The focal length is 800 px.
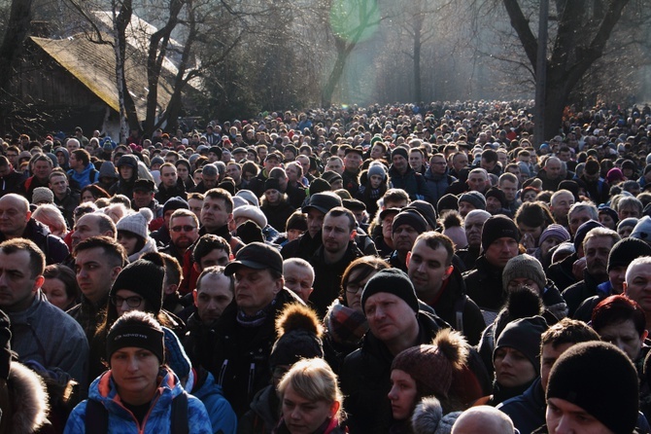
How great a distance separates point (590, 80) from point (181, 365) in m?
39.8

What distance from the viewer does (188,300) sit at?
20.3ft

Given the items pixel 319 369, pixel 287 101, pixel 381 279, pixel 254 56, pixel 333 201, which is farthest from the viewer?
pixel 287 101

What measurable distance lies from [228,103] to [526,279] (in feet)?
116

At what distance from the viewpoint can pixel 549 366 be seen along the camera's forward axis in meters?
3.74

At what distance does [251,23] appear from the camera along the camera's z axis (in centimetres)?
2814

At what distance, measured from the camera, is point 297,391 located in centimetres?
366

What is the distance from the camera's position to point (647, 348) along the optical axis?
4.54 m

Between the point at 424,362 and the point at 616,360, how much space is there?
1.04 metres

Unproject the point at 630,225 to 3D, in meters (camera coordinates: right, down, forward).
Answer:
(3.13, 0.08, 8.27)

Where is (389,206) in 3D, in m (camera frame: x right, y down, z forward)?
(0.70, -0.11, 8.79)

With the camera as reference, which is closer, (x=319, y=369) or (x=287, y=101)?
(x=319, y=369)

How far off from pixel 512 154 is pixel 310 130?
14891 millimetres

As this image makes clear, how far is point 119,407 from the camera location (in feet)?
11.9

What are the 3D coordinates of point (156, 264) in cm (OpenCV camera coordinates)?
(-109, 30, 520)

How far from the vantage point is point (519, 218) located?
863 centimetres

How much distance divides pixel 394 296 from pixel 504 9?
28.0m

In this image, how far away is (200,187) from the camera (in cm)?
1257

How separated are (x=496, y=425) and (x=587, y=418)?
0.32 meters

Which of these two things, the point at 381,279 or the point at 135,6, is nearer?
the point at 381,279

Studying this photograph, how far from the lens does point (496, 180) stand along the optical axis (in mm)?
12602

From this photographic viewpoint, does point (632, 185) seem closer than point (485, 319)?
No

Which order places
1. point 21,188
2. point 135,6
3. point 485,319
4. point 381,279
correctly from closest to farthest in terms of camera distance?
1. point 381,279
2. point 485,319
3. point 21,188
4. point 135,6
